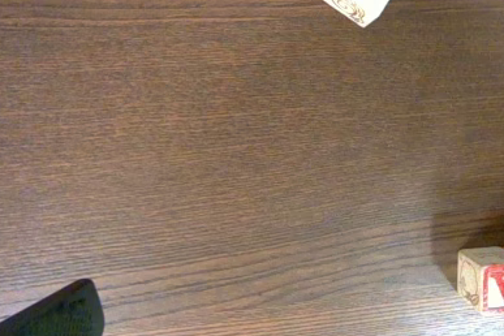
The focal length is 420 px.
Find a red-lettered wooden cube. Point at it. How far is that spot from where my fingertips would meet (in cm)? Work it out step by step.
Where the fingertips would meet: pixel (308, 300), depth ~ 9.5 cm
Red-lettered wooden cube: pixel (495, 271), depth ~ 24.0 cm
Forward = object depth - fingertip depth = 24.0 - 9.5 = 14.5 cm
Right of the fingertips ~ 10.5 cm
Down from the fingertips ~ 3.5 cm
Total distance = sqrt(forward**2 + right**2 + down**2) = sqrt(14.5**2 + 10.5**2 + 3.5**2) = 18.2 cm
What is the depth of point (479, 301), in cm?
24.4
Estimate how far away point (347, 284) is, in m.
0.261
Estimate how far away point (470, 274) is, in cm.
25.4
